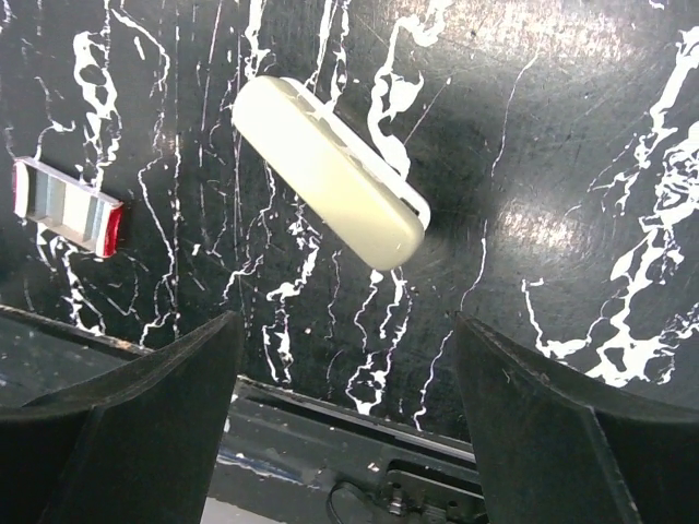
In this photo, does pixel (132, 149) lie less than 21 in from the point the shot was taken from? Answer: Yep.
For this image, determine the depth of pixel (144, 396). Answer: Roughly 8.0 cm from the viewpoint.
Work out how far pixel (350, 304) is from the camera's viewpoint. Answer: It's roughly 25.7 cm from the lens.
